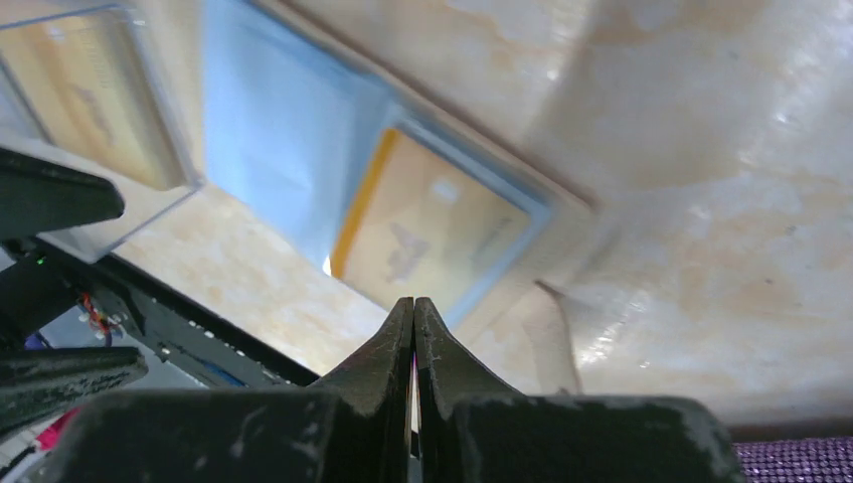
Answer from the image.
- 10 centimetres wide hole, the gold credit card at (434, 226) pass or not
- yes
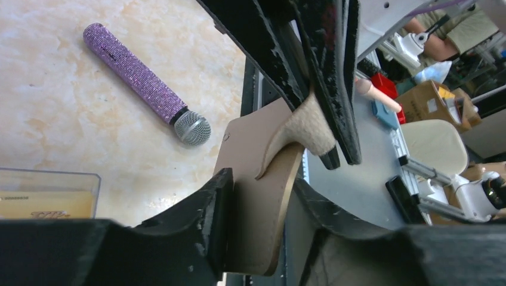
- 1.7 centimetres wide hole, the purple handle pass or not
- no
